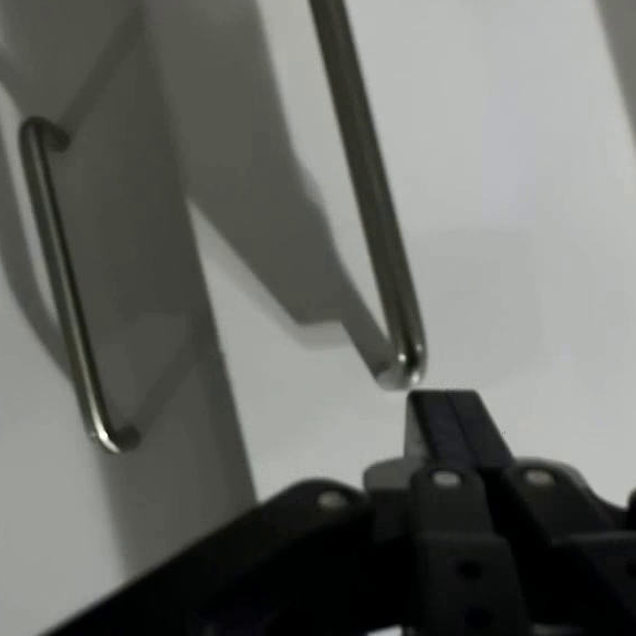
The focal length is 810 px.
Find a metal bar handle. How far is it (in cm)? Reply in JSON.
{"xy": [44, 138], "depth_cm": 26.4}
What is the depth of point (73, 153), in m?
0.271
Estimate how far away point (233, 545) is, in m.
0.109
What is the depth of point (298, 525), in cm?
11.3
